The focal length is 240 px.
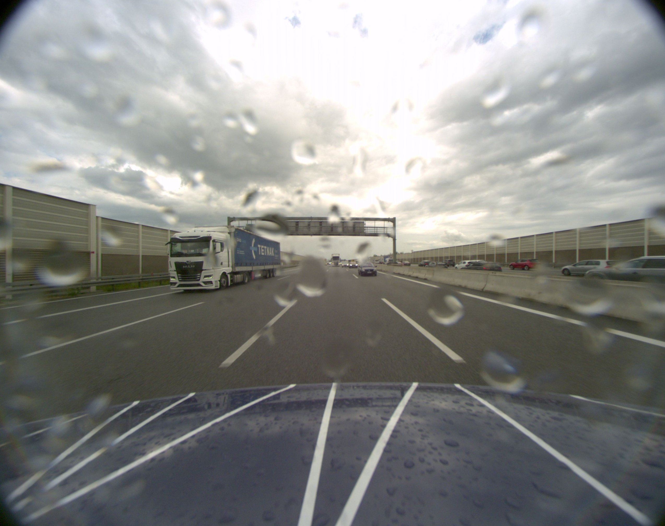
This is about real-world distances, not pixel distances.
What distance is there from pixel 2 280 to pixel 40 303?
2079 mm

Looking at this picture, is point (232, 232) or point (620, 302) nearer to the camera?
point (620, 302)

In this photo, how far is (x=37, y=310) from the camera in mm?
9646

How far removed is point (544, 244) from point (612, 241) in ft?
35.7

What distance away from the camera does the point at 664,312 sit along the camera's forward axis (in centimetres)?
493

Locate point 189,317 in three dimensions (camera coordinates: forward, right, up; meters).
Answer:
(7.65, -4.57, -1.73)

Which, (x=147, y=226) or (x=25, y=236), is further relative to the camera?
(x=147, y=226)

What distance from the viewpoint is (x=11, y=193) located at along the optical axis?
461 inches

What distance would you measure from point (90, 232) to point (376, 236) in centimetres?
3167

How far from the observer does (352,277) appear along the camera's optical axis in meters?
23.5

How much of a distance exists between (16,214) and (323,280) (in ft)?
58.2

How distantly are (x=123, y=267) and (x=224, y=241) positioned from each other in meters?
14.3

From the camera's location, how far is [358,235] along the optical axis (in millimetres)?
37573

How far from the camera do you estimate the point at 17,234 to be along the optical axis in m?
12.0

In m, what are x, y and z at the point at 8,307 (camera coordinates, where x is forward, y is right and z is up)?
(10.25, -13.71, -1.89)

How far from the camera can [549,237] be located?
39339mm

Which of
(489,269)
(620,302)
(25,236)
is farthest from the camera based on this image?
(489,269)

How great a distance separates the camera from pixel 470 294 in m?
10.9

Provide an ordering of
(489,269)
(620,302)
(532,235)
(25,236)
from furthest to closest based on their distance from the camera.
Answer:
(532,235), (489,269), (25,236), (620,302)

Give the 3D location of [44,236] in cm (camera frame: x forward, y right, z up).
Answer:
(1315, -1567, 143)

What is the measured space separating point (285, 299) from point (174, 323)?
462 cm

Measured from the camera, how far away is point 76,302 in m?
11.5

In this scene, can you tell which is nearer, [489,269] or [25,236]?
[25,236]
